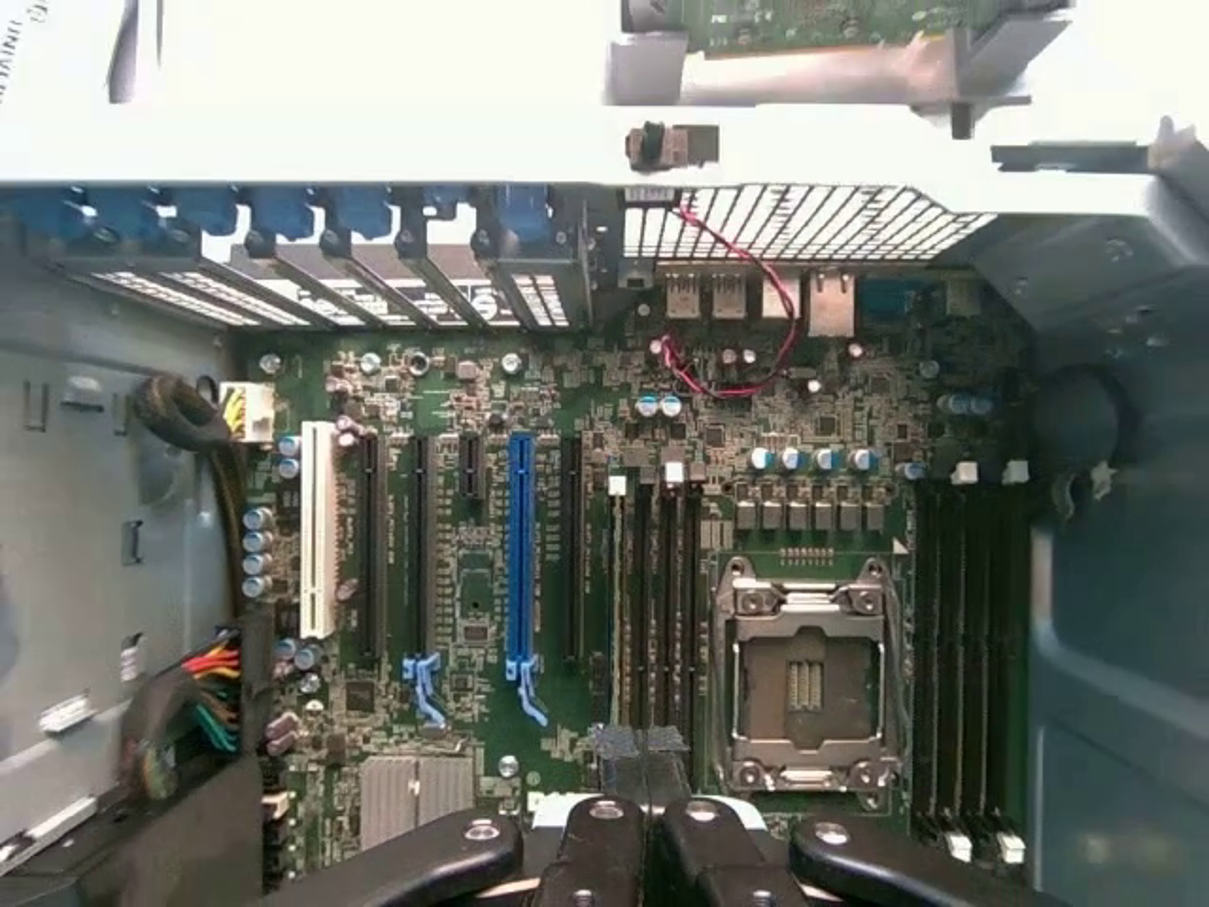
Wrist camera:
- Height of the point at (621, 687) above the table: 0.0 centimetres
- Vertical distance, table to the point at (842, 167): 15.7 centimetres
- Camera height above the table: 30.9 centimetres
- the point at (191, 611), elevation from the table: 2.2 centimetres
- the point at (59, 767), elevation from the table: 8.8 centimetres
